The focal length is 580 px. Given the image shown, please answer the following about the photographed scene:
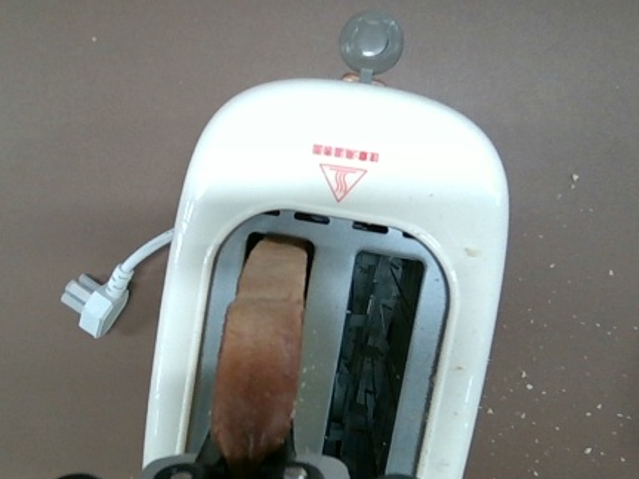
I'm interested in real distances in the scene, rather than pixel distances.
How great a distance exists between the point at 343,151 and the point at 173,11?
0.713 feet

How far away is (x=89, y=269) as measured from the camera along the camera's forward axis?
1.257ft

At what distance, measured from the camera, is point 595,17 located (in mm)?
348

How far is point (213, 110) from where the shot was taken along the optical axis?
1.198ft

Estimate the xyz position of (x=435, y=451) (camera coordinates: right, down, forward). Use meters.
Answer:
(0.043, 0.079, 0.219)

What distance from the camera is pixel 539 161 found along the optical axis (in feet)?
1.185

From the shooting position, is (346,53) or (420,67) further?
(420,67)

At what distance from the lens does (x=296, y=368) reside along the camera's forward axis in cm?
13.9

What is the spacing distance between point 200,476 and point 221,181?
0.379ft

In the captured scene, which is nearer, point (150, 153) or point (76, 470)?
point (150, 153)

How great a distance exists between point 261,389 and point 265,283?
0.043 metres

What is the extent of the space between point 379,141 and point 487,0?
0.200m

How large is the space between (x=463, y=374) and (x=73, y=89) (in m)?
0.303

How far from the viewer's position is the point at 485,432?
15.19 inches

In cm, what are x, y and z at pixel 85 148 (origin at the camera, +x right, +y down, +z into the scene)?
(-15.7, -6.1, 37.2)

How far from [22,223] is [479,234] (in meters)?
0.313

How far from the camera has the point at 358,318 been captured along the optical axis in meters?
0.224

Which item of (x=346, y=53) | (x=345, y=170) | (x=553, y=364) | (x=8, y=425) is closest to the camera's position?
(x=345, y=170)

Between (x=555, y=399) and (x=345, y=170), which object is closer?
(x=345, y=170)

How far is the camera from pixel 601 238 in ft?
1.199

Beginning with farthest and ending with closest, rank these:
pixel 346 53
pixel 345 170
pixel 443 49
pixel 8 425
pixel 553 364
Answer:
pixel 8 425
pixel 553 364
pixel 443 49
pixel 346 53
pixel 345 170

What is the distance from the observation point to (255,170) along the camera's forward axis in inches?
8.18

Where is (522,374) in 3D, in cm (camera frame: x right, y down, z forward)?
(13.1, 8.7, 37.9)
